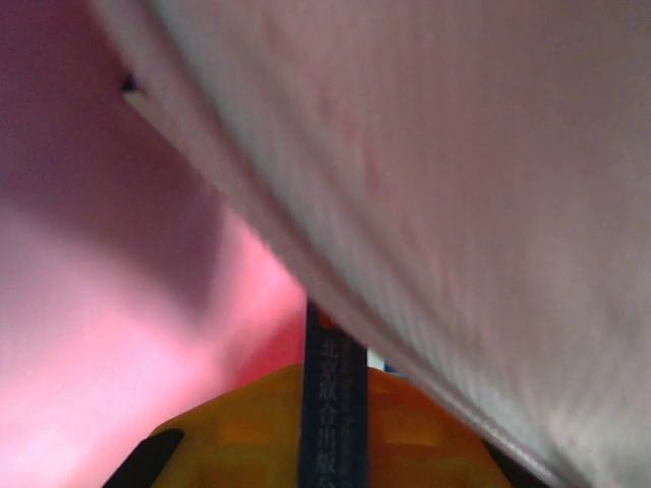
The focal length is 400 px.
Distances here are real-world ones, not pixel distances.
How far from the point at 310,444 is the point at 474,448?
25 mm

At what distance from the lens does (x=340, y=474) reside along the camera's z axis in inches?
1.97

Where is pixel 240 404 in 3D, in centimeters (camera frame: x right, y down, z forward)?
(-1.5, 2.9, 7.2)

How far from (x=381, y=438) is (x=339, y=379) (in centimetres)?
1.2

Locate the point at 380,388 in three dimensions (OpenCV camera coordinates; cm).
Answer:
(1.1, 2.9, 7.8)

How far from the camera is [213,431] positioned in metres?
0.07

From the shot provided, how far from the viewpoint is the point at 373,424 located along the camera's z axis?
64 millimetres

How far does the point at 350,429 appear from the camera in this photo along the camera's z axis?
0.05m

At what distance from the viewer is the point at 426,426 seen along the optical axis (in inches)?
2.62

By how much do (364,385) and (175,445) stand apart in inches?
1.17

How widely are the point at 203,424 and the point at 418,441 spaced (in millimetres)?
35

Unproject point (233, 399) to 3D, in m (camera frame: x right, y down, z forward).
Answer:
(-0.017, 0.029, 0.073)

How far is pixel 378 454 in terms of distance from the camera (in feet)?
0.18

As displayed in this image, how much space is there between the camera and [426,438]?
6.2 centimetres

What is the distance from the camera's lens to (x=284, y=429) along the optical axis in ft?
0.21

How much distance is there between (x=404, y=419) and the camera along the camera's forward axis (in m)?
0.07
